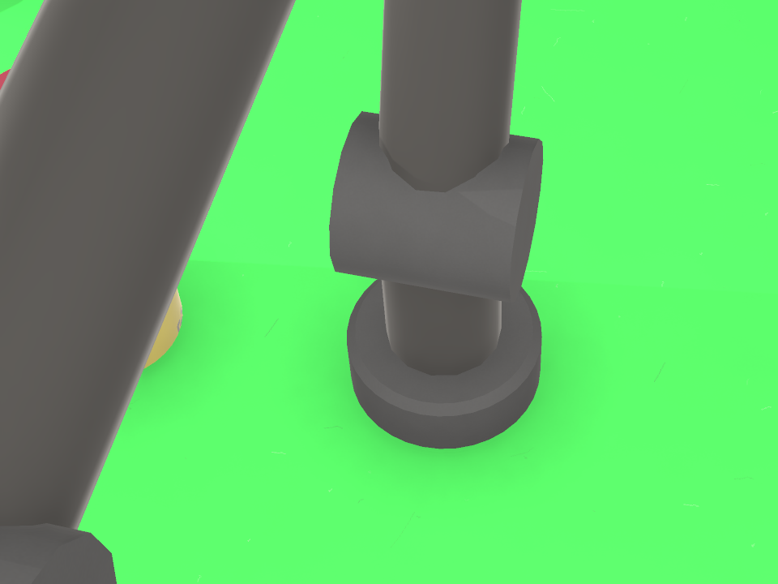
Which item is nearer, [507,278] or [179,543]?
[507,278]

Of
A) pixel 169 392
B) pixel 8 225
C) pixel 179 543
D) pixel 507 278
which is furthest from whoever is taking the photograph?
pixel 169 392

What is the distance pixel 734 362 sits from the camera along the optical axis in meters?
0.704

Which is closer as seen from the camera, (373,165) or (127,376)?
(127,376)

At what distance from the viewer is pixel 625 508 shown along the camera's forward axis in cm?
66.2

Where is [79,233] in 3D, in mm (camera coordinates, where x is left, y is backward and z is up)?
(61, -302, 12)

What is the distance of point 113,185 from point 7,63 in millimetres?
570

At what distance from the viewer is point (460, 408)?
658mm

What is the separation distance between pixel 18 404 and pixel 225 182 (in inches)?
19.77

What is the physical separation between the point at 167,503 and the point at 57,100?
0.388 metres

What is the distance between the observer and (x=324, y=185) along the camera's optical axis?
2.562ft

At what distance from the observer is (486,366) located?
66.8 centimetres

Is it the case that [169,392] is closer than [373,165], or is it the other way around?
[373,165]

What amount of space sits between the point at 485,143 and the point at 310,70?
0.274m

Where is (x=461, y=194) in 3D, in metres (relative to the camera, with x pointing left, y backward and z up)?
(-0.027, -0.580, 0.037)

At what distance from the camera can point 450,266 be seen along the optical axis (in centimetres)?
58.9

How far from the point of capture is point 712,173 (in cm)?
77.2

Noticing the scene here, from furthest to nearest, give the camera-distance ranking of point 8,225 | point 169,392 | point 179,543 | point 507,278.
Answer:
point 169,392, point 179,543, point 507,278, point 8,225

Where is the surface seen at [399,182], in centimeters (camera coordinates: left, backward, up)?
(-0.4, -58.4, 4.2)

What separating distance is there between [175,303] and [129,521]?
105 millimetres

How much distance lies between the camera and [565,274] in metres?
0.739

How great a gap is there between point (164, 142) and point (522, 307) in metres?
0.387

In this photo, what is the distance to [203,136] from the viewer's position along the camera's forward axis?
32.3cm
